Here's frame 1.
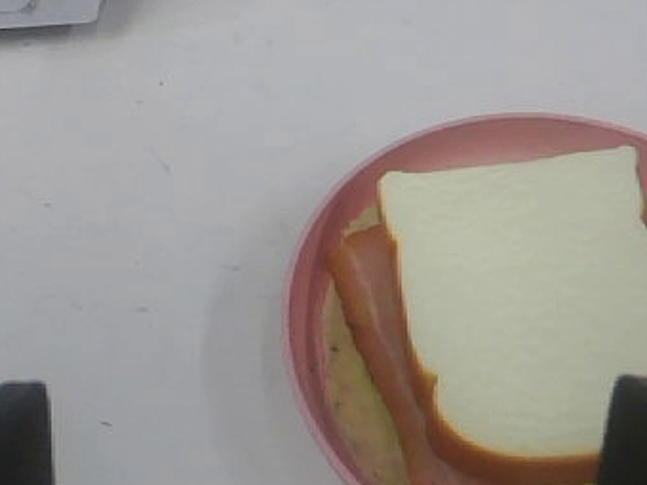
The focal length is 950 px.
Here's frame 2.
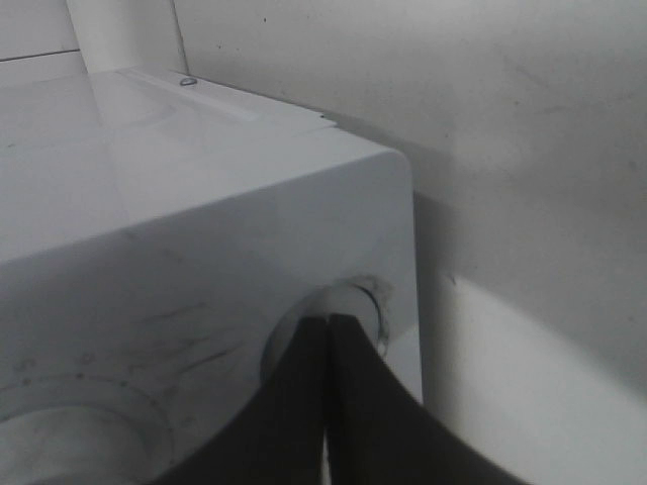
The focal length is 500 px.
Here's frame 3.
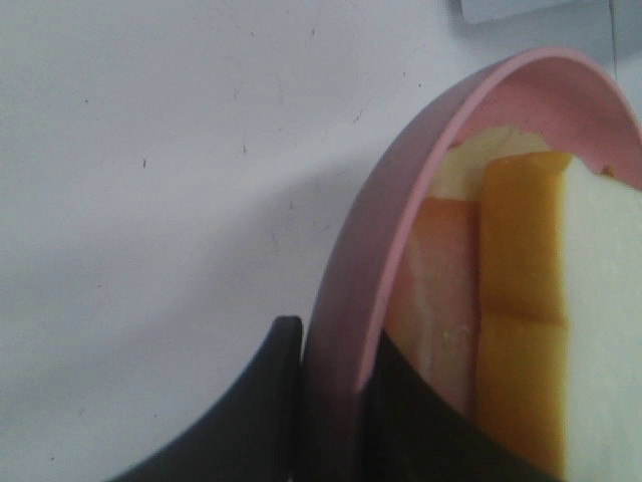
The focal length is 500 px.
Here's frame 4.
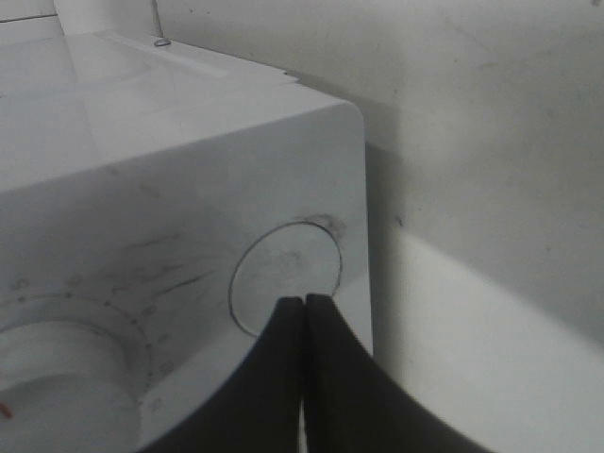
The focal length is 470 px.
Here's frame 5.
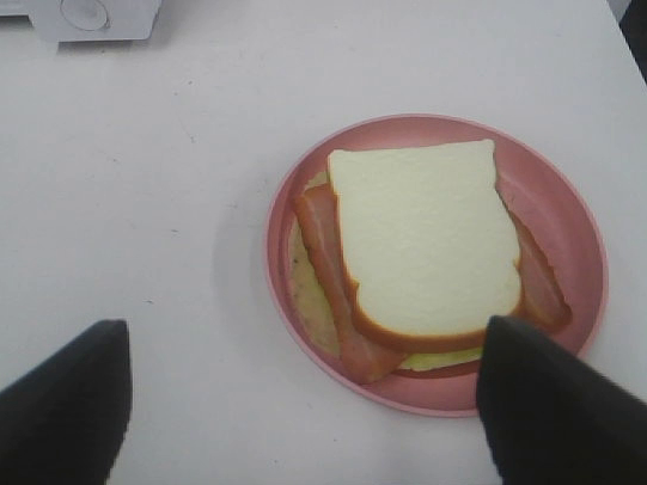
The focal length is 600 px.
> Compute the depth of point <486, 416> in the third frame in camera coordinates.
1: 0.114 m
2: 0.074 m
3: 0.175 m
1
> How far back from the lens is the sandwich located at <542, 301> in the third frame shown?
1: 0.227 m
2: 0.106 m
2
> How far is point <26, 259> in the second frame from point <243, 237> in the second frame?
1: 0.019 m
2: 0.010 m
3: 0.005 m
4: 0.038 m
4
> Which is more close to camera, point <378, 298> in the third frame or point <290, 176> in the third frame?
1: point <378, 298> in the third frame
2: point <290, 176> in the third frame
1
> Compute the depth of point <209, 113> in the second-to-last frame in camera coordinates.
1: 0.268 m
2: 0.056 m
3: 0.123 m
3
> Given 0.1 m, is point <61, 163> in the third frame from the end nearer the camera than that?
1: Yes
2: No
2
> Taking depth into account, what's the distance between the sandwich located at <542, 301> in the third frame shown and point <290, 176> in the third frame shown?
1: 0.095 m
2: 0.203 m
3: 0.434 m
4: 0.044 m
2
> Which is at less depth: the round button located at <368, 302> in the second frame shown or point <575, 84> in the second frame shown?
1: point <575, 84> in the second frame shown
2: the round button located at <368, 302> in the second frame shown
1
